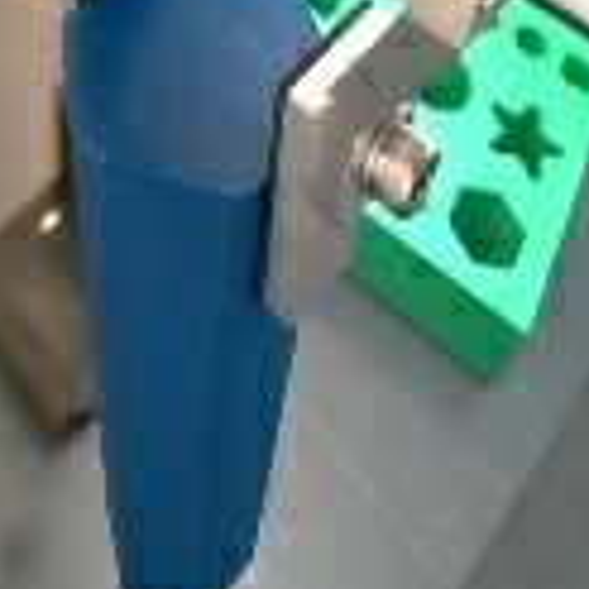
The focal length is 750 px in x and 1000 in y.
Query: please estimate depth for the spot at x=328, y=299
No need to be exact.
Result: Close to 0.53 meters.
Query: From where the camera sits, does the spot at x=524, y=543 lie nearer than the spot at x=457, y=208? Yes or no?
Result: yes
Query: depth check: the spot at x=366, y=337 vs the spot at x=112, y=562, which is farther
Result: The spot at x=366, y=337 is further.
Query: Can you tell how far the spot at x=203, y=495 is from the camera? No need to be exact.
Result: 0.17 meters from the camera.
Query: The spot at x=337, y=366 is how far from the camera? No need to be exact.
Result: Maybe 0.51 meters.
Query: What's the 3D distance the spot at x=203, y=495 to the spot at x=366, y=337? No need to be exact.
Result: approx 0.36 meters
